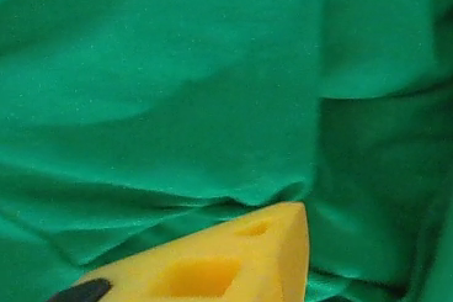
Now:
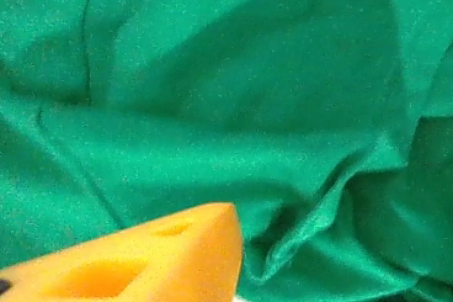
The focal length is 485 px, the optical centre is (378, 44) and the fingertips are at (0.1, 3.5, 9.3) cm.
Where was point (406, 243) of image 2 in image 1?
[333, 244]
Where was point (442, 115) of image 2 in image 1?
[370, 96]
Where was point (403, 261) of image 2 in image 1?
[330, 266]
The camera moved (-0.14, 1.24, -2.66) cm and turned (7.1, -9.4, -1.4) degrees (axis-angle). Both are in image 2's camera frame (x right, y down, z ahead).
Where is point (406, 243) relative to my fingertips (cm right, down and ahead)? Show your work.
In image 1: (333, 244)
Lens distortion: small
With the camera's turn undone = (333, 244) rotated by (-7.1, 9.4, 1.4) degrees = (407, 318)
Parallax in y = 318 - 243 = 75 px
Pixels from centre = 318 - 44 = 274 px
Depth = (focal length × move down - pixels from centre × move ahead) / parallax = (485 × 1.24 - 274 × (-2.66)) / 75 = (601.4 - (-728.84)) / 75 = 1330.24 / 75 = 17.7 cm
Right of the camera = (x - centre x) × depth / focal length = (406 - 378) × 17.7 / 485 = 1.0 cm
Down from the camera = (y - centre y) × depth / focal length = (243 - 44) × 17.7 / 485 = 7.3 cm
From the fingertips = (right, down, depth) - fingertips = (1.0, 7.3, 17.7) - (0.1, 3.5, 9.3) = (0.9, 3.8, 8.4) cm
Would the fingertips close on that exact spot? no
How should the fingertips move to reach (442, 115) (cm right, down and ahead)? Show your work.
In image 1: (370, 96)
Lens distortion: small
With the camera's turn undone = (370, 96) rotated by (-7.1, 9.4, 1.4) degrees = (449, 160)
Parallax in y = 160 - 115 = 45 px
Pixels from centre = 160 - 44 = 116 px
Depth = (focal length × move down - pixels from centre × move ahead) / parallax = (485 × 1.24 - 116 × (-2.66)) / 45 = (601.4 - (-308.56)) / 45 = 909.96 / 45 = 20.2 cm
Right of the camera = (x - centre x) × depth / focal length = (442 - 378) × 20.2 / 485 = 2.7 cm
Down from the camera = (y - centre y) × depth / focal length = (115 - 44) × 20.2 / 485 = 3.0 cm
From the fingertips = (right, down, depth) - fingertips = (2.7, 3.0, 20.2) - (0.1, 3.5, 9.3) = (2.6, -0.5, 10.9) cm
Would the fingertips close on that exact spot? no
